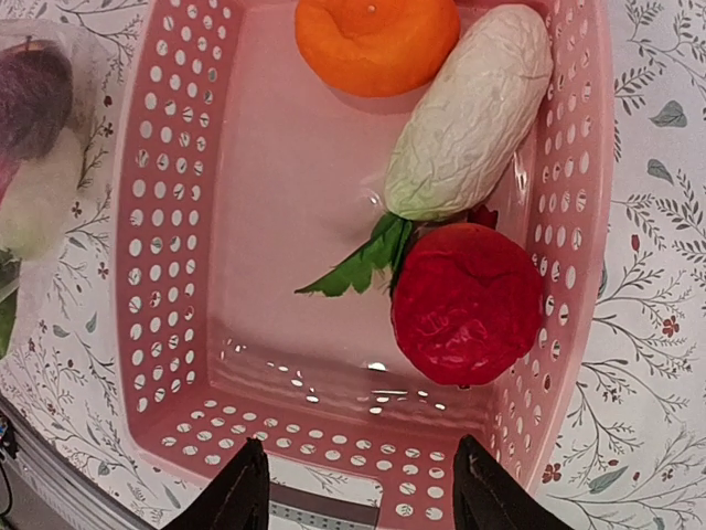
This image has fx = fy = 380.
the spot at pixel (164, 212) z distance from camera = 18.5 cm
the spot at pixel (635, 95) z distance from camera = 17.0 cm
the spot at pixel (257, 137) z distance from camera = 21.8 cm
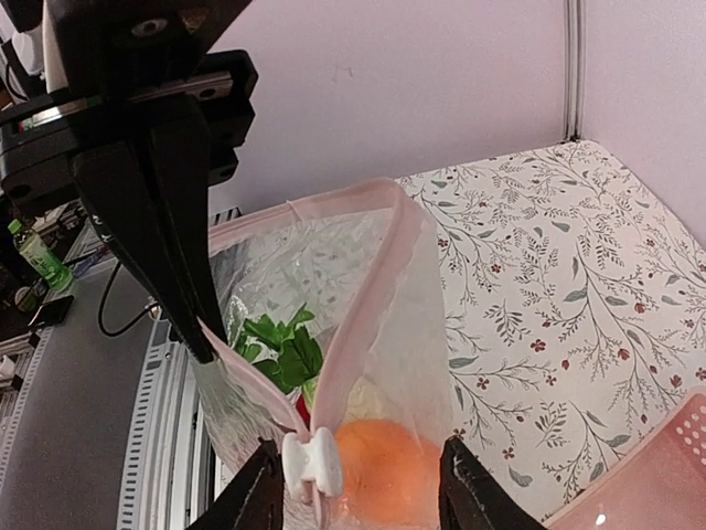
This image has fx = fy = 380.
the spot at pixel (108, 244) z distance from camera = 13.0 cm
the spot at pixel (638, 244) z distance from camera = 43.5 cm
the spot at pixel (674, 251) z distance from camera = 40.5 cm
